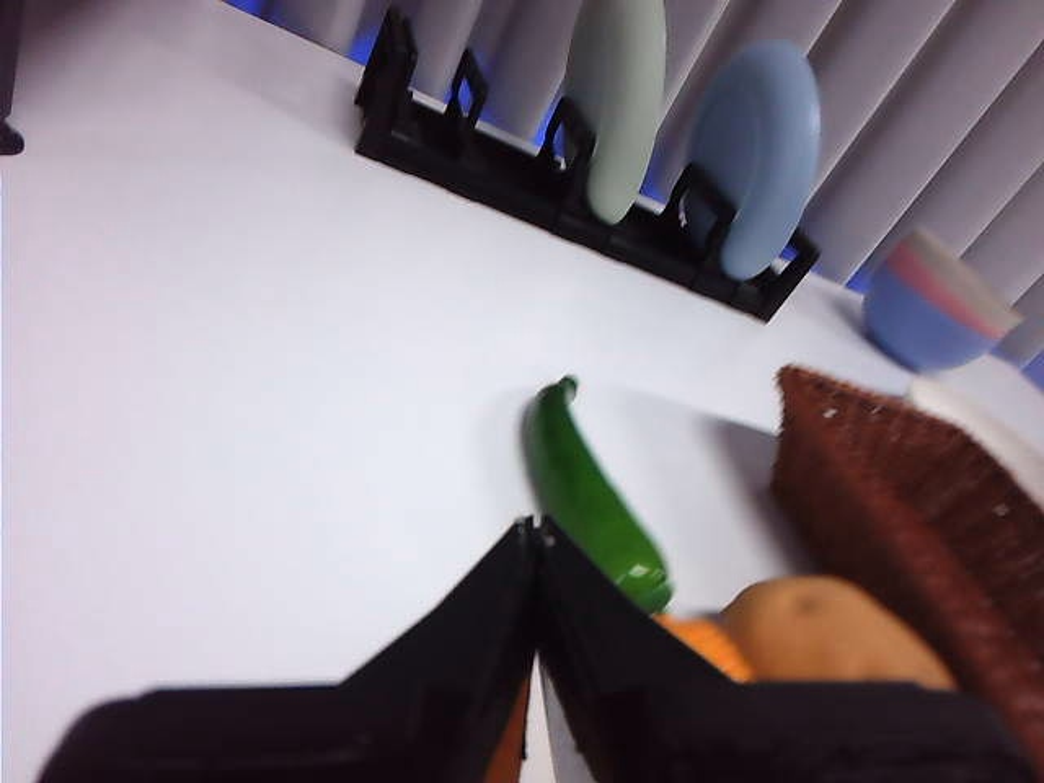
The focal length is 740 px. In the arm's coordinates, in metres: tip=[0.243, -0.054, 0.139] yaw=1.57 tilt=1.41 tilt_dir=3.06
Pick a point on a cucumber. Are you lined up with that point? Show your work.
Cucumber: pixel (591, 498)
Spot straight below the gripper: below the image
Gap right in the image ≈ 0.067 m
Gap up in the image ≈ 0.136 m
Image right, in the arm's axes = (cos(yaw), sin(yaw)) = (cos(1.57), sin(1.57)) = (0.001, 1.000)
Image up, in the arm's axes = (-sin(yaw), cos(yaw)) = (-1.000, 0.001)
Move = gap right × image right + gap up × image up = 0.067 × (0.001, 1.000) + 0.136 × (-1.000, 0.001) = (-0.136, 0.067) m
Target = tip + move = (0.243, -0.054) + (-0.136, 0.067) = (0.107, 0.013) m
Distance to move = √((-0.136)² + 0.067²) = 0.152 m
Lined up (within 0.02 m)? 0.152 ≥ 0.02, so no
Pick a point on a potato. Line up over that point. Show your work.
Potato: pixel (832, 638)
Spot straight below the gripper: below the image
Gap right in the image ≈ 0.149 m
Gap up in the image ≈ 0.083 m
Image right, in the arm's axes = (cos(yaw), sin(yaw)) = (cos(1.57), sin(1.57)) = (0.001, 1.000)
Image up, in the arm's axes = (-sin(yaw), cos(yaw)) = (-1.000, 0.001)
Move = gap right × image right + gap up × image up = 0.149 × (0.001, 1.000) + 0.083 × (-1.000, 0.001) = (-0.083, 0.149) m
Target = tip + move = (0.243, -0.054) + (-0.083, 0.149) = (0.160, 0.095) m
Distance to move = √((-0.083)² + 0.149²) = 0.171 m
Lined up already (within 0.02 m)? 0.171 ≥ 0.02, so no
